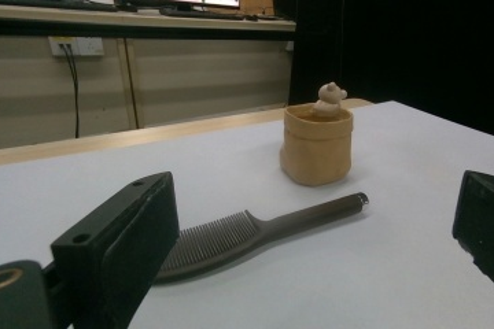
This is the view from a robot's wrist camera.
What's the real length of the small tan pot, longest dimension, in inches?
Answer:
Approx. 4.5 inches.
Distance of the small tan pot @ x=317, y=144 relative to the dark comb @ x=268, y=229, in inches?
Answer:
Approx. 4.3 inches.
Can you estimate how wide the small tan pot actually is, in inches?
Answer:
Approx. 3.0 inches.
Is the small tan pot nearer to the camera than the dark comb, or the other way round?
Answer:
The dark comb.
